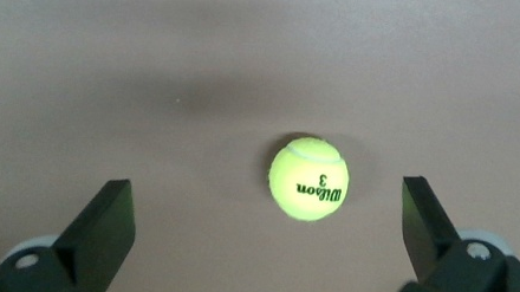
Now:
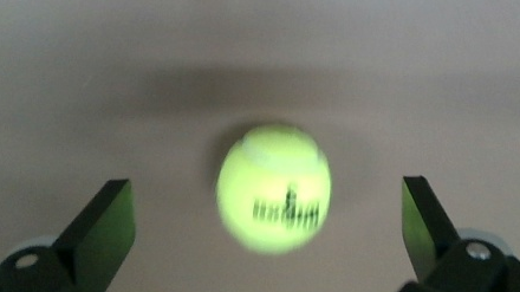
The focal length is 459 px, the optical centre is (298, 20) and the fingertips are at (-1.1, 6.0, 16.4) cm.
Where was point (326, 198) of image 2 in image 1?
[346, 188]
